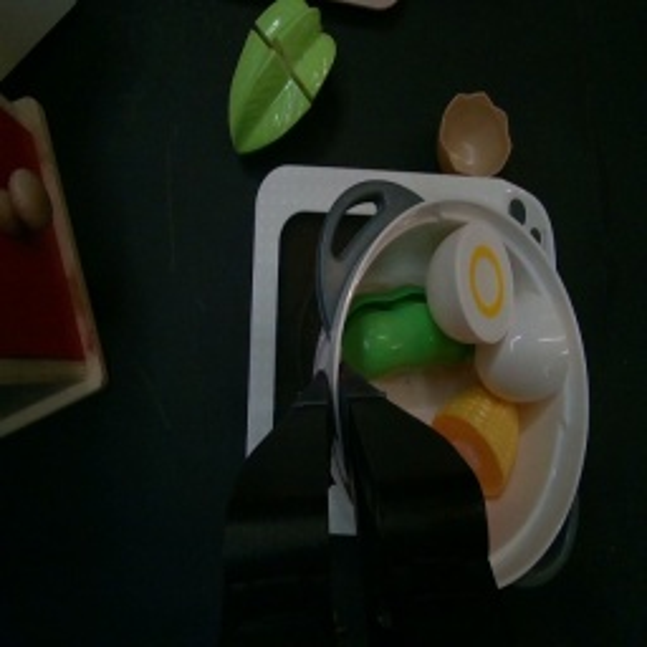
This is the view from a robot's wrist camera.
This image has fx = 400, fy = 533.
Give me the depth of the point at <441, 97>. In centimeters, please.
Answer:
23.6 centimeters
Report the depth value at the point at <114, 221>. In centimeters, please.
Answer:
22.5 centimeters
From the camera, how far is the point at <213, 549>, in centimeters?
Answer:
21.9 centimeters
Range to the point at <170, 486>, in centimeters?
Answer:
21.9 centimeters
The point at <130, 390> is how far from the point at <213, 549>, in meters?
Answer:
0.081 meters
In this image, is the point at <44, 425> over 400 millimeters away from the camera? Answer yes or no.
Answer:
No
